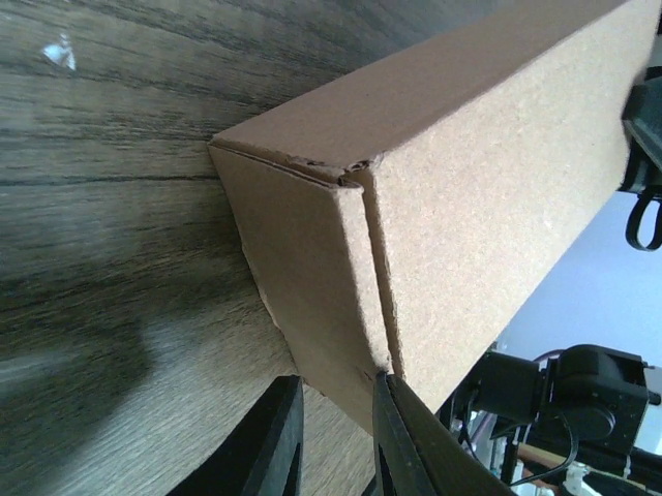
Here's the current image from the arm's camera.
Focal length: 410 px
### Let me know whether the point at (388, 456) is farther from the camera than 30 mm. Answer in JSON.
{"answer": true}

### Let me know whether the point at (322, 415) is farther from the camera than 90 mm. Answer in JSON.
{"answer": true}

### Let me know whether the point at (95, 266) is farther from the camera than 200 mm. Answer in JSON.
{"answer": false}

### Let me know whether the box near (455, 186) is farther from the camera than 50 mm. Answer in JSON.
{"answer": true}

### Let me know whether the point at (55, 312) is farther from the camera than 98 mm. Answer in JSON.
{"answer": false}

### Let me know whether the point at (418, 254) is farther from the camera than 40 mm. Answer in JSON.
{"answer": true}

